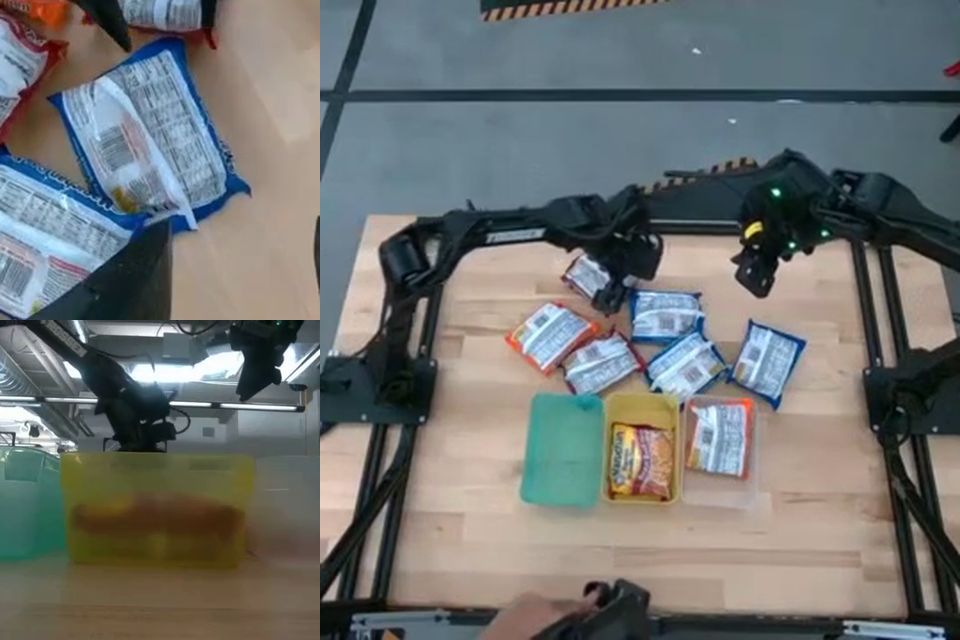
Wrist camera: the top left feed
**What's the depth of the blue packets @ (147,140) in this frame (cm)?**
It's 34.1 centimeters away.

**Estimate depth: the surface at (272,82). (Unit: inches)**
Roughly 15.0 inches.

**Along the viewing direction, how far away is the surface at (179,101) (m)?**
About 0.351 meters from the camera.

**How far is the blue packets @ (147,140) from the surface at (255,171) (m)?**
Somewhere around 0.092 meters.

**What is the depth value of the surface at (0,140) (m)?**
Close to 0.359 meters.

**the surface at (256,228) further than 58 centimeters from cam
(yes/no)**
No.

